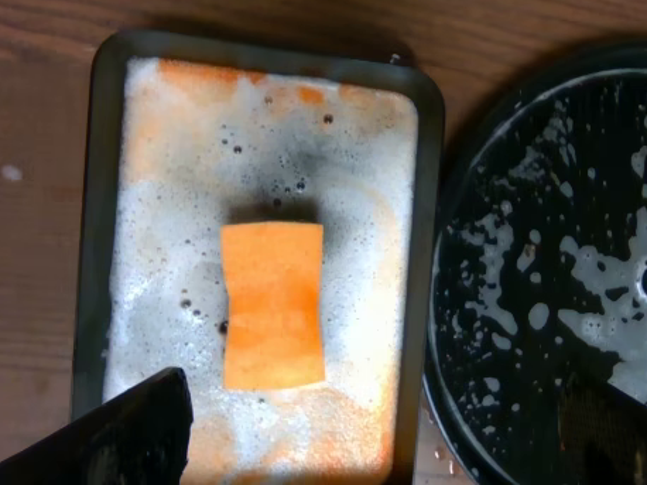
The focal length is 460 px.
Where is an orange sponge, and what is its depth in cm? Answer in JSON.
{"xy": [273, 304], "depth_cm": 25.3}
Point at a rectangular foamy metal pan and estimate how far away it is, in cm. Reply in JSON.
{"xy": [105, 231], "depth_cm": 25.1}
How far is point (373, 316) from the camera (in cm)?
28.8
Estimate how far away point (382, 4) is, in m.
0.292
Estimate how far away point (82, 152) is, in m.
0.261
